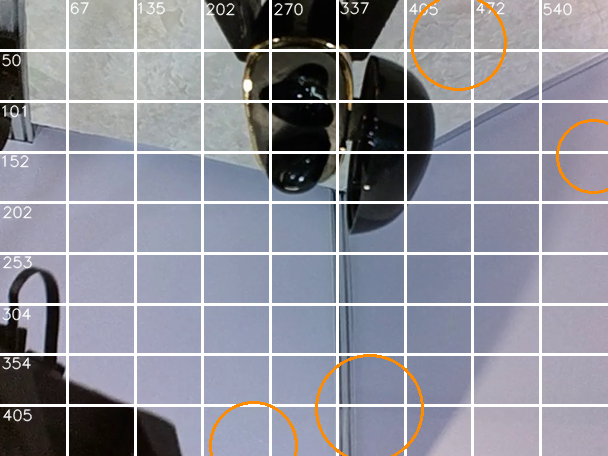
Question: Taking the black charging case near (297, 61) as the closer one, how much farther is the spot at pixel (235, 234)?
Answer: 0.767 metres

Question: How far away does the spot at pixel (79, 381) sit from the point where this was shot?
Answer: 0.590 metres

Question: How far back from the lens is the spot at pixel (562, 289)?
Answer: 0.495 metres

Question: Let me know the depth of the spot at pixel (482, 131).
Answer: 0.665 metres

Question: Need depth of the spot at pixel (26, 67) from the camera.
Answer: 0.455 metres

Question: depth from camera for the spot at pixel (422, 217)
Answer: 0.770 metres

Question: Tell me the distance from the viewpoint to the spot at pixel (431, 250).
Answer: 0.736 metres

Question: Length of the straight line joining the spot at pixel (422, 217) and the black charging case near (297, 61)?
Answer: 0.734 metres

